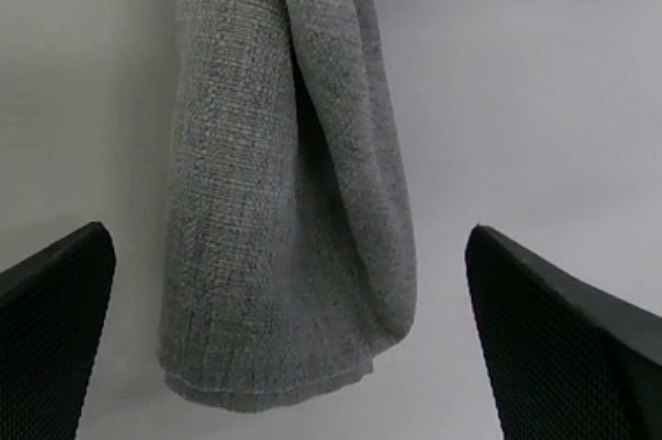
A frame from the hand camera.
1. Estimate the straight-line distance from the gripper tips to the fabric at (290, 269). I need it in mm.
5 mm
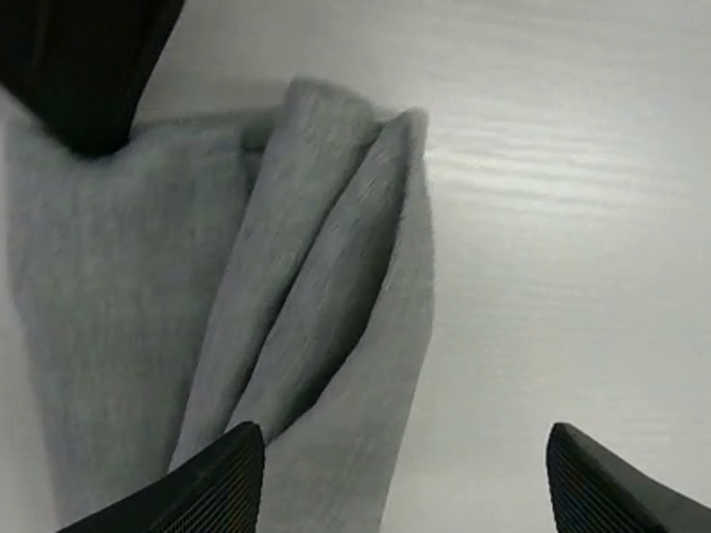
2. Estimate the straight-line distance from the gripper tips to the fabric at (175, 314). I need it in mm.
106 mm
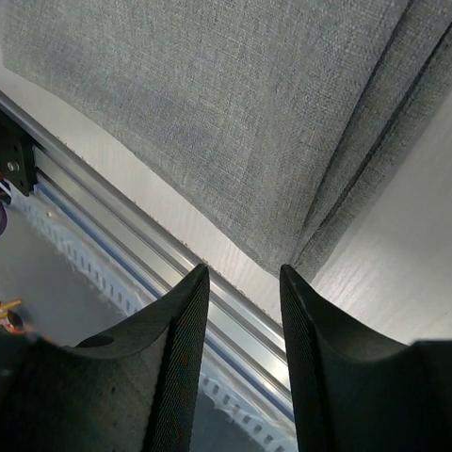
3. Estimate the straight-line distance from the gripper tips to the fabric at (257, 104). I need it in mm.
73 mm
